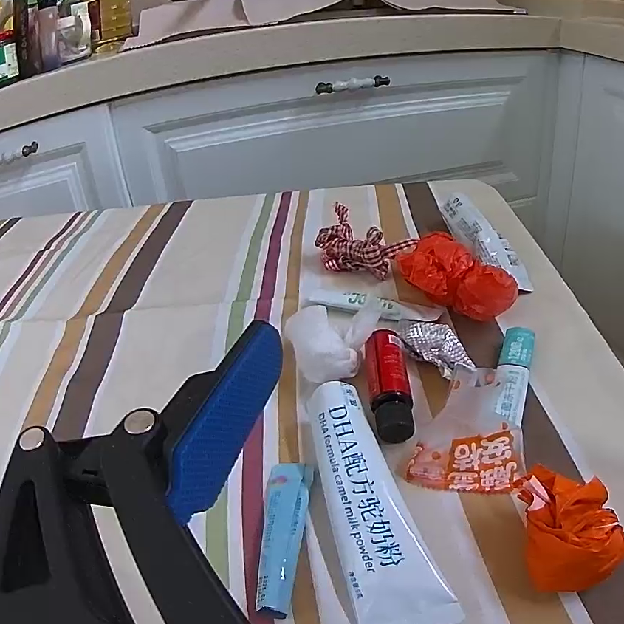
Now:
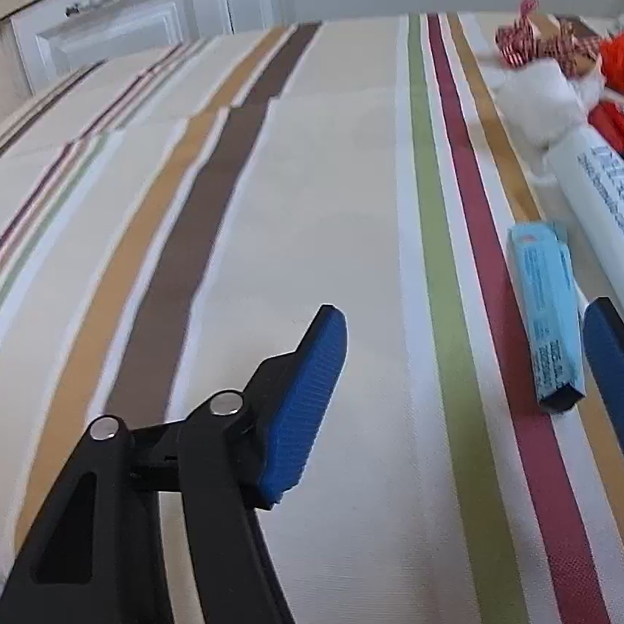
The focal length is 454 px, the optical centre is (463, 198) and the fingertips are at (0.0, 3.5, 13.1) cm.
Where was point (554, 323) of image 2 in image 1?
[269, 562]
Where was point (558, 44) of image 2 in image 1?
[367, 250]
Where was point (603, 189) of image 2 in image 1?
[330, 449]
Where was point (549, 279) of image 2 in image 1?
[277, 525]
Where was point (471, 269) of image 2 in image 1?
[238, 503]
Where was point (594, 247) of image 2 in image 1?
[324, 494]
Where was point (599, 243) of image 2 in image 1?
[326, 492]
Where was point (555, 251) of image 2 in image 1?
[294, 495]
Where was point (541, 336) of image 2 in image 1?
[262, 568]
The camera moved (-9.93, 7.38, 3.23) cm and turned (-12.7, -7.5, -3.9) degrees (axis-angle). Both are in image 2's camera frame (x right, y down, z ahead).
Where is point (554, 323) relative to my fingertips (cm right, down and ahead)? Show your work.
Match in image 1: (269, 562)
Lens distortion: too large to triangulate
Depth ~ 13.9 cm
Right of the camera ~ 2.9 cm
Down from the camera ~ 4.0 cm
Offset = (right, down, depth) - fingertips = (2.9, 4.0, 13.9) - (0.0, 3.5, 13.1) = (2.9, 0.5, 0.8) cm
Is that point where the fingertips would close? maybe
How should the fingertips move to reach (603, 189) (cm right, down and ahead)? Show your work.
Match in image 1: (330, 449)
Lens distortion: too large to triangulate
Depth ~ 17.7 cm
Right of the camera ~ 5.6 cm
Down from the camera ~ -0.4 cm
Offset = (right, down, depth) - fingertips = (5.6, -0.4, 17.7) - (0.0, 3.5, 13.1) = (5.6, -3.9, 4.6) cm
Is that point where the fingertips would close? no
